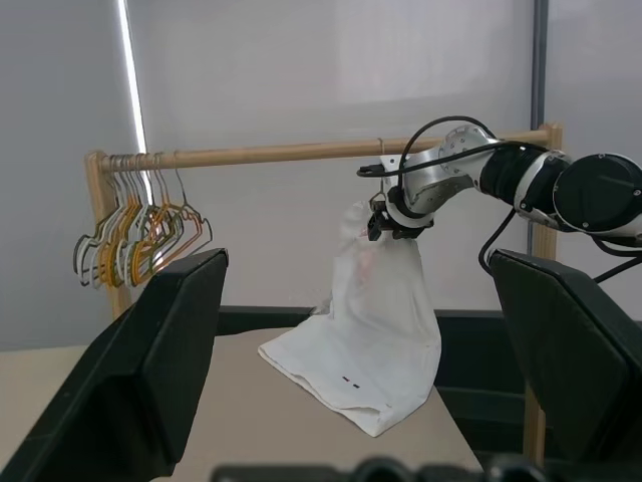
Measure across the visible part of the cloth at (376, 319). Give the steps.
True span ≈ 25.1 cm
Edges: (322, 403), (419, 255)
Span in pixels = √((419 − 322)² + (403 − 255)²) = 177 px
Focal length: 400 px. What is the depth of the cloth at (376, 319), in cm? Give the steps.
Depth = focal length × true span / span in pixels = 400 × 25.1 / 177 = 56.7 cm
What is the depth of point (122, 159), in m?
0.696
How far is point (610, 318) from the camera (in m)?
0.067
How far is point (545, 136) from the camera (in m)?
0.557
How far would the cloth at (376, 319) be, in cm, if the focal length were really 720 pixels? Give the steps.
Depth = focal length × true span / span in pixels = 720 × 25.1 / 177 = 102.1 cm
